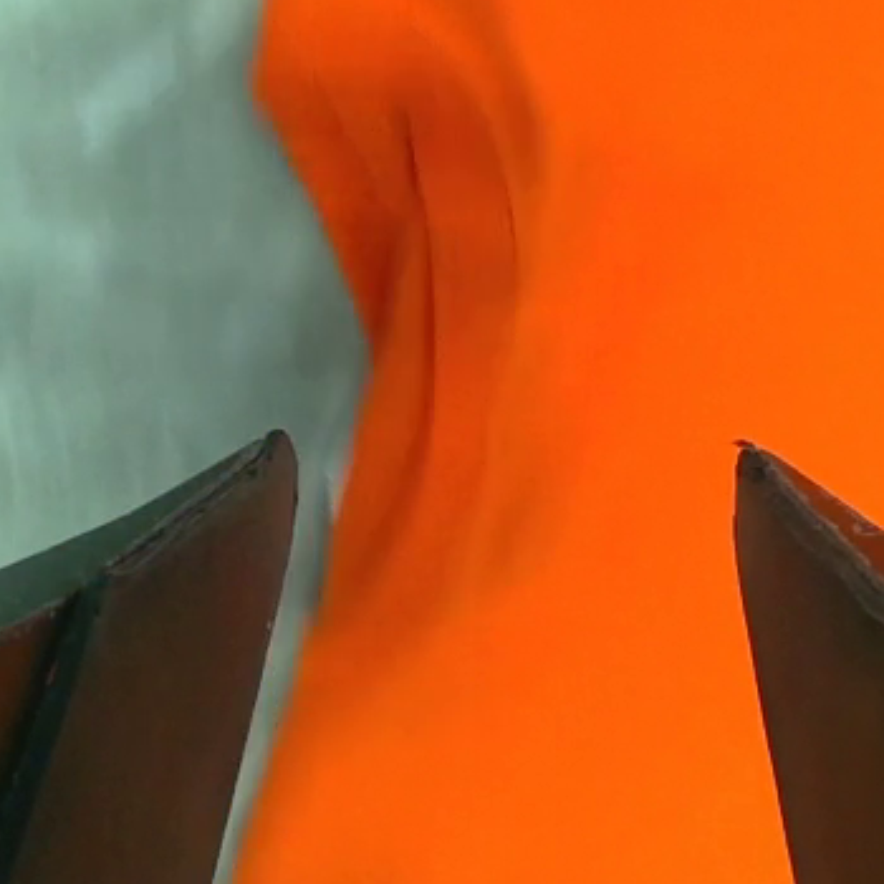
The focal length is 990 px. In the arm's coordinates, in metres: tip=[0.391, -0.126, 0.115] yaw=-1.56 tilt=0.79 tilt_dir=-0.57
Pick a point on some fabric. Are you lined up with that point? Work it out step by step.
Fabric: pixel (721, 92)
Going straight down, the gripper lands at: (326, 331)
Offset right in the picture ≈ 0.104 m
Offset up in the picture ≈ 0.056 m
Picture right, in the arm's axes = (cos(yaw), sin(yaw)) = (cos(-1.56), sin(-1.56)) = (0.011, -1.000)
Picture up, in the arm's axes = (-sin(yaw), cos(yaw)) = (1.000, 0.011)
Move = offset right × picture right + offset up × picture up = 0.104 × (0.011, -1.000) + 0.056 × (1.000, 0.011) = (0.057, -0.103) m
New position = tip + move = (0.391, -0.126) + (0.057, -0.103) = (0.448, -0.229) m
Length of the move = √(0.057² + (-0.103)²) = 0.118 m
Lined up (within 0.02 m)? 0.118 ≥ 0.02, so no
